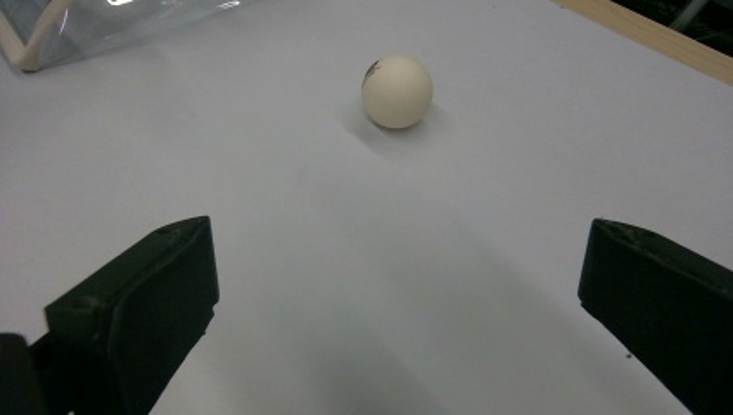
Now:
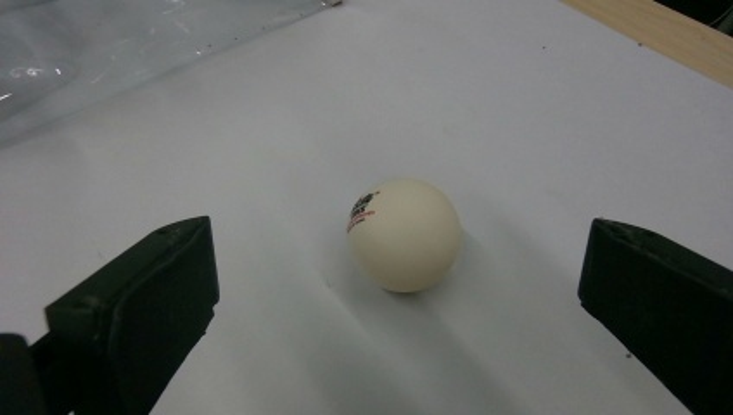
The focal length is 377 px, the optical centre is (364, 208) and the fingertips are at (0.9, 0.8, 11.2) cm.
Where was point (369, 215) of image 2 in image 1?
[378, 69]
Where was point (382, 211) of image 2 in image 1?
[386, 67]
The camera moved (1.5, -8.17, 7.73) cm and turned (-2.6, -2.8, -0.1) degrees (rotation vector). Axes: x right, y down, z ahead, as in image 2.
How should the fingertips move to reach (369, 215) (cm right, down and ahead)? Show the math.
Same point in image 1: (378, 69)
Lens distortion: small
With the camera's turn undone = (378, 69) rotated by (2.6, 2.8, 0.1) degrees = (397, 49)
Shift in y = 49 - 215 = -166 px
Pixels from centre = 49 - 208 = -159 px
Depth = (focal length × move down - pixels from centre × move ahead) / shift = (377 × (-8.17) - (-159) × 7.73) / (-166) = (-3080.09 - (-1229.07)) / (-166) = -1851.02 / (-166) = 11.2 cm
Right of the camera = (x - centre x) × depth / focal length = (369 - 364) × 11.2 / 377 = 0.1 cm
Down from the camera = (y - centre y) × depth / focal length = (215 - 208) × 11.2 / 377 = 0.2 cm
From the fingertips = (right, down, depth) - fingertips = (0.1, 0.2, 11.2) - (0.9, 0.8, 11.2) = (-0.8, -0.6, 0.0) cm
Between the fingers? yes
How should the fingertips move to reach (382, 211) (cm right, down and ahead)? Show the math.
Same point in image 1: (386, 67)
Lens distortion: small
With the camera's turn undone = (386, 67) rotated by (2.6, 2.8, 0.1) degrees = (405, 47)
Shift in y = 47 - 211 = -164 px
Pixels from centre = 47 - 208 = -161 px
Depth = (focal length × move down - pixels from centre × move ahead) / shift = (377 × (-8.17) - (-161) × 7.73) / (-164) = (-3080.09 - (-1244.53)) / (-164) = -1835.56 / (-164) = 11.2 cm
Right of the camera = (x - centre x) × depth / focal length = (382 - 364) × 11.2 / 377 = 0.5 cm
Down from the camera = (y - centre y) × depth / focal length = (211 - 208) × 11.2 / 377 = 0.1 cm
From the fingertips = (right, down, depth) - fingertips = (0.5, 0.1, 11.2) - (0.9, 0.8, 11.2) = (-0.4, -0.7, 0.0) cm
Between the fingers? yes
